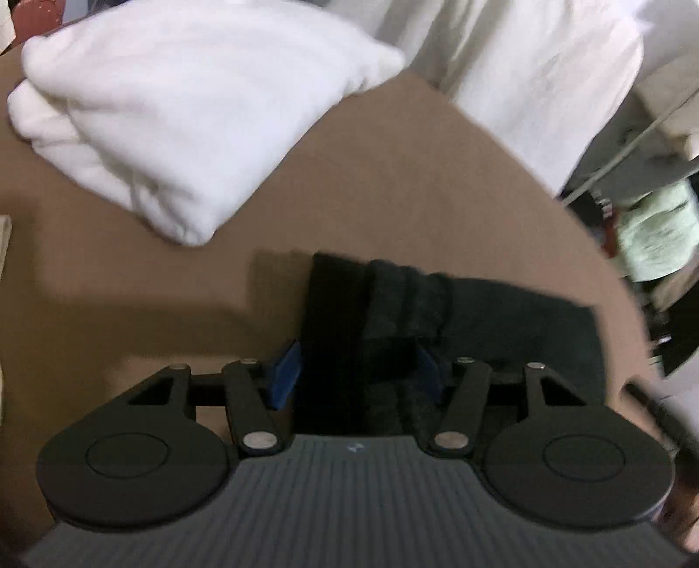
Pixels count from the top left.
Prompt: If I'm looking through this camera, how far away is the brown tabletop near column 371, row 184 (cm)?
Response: Roughly 29.4 cm

